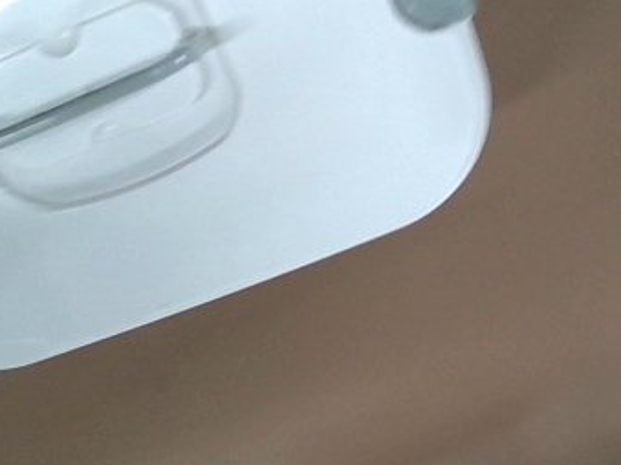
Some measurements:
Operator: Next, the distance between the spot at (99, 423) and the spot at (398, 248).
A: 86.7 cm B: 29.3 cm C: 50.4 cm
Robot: B
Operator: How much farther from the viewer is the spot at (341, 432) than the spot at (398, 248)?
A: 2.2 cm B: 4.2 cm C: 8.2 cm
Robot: C
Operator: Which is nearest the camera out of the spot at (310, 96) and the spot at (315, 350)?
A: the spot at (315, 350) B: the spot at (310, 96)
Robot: B
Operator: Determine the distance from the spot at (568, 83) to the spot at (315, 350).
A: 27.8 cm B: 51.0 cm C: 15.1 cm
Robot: A
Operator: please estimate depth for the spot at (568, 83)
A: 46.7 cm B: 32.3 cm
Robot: A
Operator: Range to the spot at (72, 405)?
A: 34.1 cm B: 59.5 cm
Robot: B
